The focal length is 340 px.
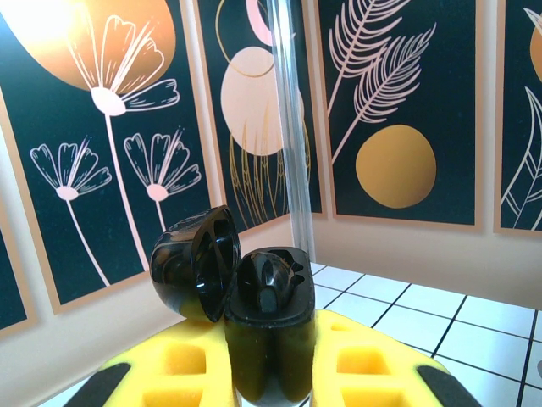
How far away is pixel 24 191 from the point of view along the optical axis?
1.524 ft

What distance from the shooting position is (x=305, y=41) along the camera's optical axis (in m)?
0.792

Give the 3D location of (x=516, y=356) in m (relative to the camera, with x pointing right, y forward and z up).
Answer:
(0.330, 0.444, -0.202)

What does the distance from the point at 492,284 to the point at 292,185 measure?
0.490 m

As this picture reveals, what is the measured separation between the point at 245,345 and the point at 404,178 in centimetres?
71.6

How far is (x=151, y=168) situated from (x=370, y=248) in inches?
20.72

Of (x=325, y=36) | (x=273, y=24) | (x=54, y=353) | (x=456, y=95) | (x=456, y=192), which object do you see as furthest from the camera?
(x=273, y=24)

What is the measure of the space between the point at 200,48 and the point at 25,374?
0.622 meters

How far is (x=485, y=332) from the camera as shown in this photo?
19.64 inches

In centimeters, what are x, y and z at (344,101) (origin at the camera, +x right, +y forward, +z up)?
(17.1, 76.4, 23.8)

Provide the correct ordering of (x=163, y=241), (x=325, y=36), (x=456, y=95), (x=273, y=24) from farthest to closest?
1. (x=273, y=24)
2. (x=325, y=36)
3. (x=456, y=95)
4. (x=163, y=241)

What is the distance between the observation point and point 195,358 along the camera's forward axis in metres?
0.069

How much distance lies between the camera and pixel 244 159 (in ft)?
2.526

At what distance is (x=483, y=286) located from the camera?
0.651 metres

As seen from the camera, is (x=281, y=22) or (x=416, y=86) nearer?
(x=416, y=86)

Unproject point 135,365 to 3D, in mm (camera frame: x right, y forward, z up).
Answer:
(-25, 62, -30)

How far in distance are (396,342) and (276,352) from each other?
1.01 inches

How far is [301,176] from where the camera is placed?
2.878 feet

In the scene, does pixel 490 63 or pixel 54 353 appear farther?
pixel 490 63

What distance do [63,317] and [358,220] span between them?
0.627m

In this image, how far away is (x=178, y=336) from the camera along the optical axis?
0.071 m

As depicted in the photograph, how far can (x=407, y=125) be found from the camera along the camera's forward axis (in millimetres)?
683

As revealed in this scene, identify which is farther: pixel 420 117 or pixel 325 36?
pixel 325 36
